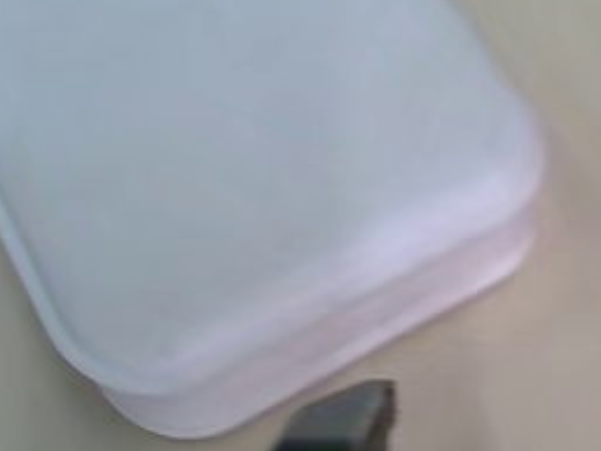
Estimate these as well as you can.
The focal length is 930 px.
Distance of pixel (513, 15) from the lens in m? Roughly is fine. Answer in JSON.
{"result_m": 0.20}

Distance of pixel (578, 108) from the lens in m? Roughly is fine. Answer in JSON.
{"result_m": 0.19}

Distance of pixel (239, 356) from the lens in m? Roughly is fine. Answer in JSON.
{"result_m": 0.14}

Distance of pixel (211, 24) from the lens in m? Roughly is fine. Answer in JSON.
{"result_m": 0.17}

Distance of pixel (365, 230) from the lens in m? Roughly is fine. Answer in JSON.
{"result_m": 0.15}

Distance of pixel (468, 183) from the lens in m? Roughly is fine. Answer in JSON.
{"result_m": 0.15}

